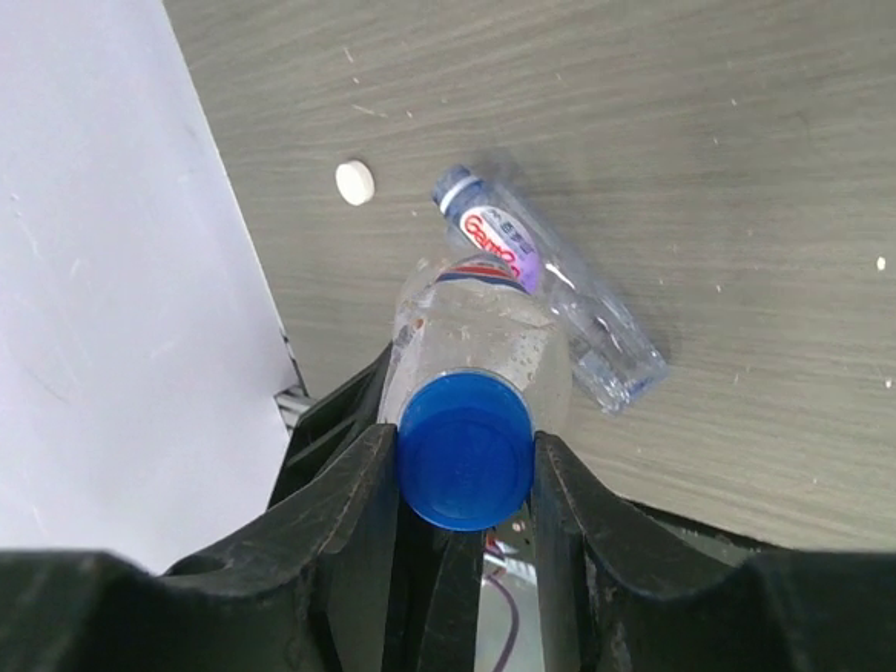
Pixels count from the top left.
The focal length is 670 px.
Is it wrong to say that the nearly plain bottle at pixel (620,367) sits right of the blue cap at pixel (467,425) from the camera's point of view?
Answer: No
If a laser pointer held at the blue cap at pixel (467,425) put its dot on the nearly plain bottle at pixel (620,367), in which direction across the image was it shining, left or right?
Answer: Right
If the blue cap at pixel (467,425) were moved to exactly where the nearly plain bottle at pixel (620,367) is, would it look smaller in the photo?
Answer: Yes
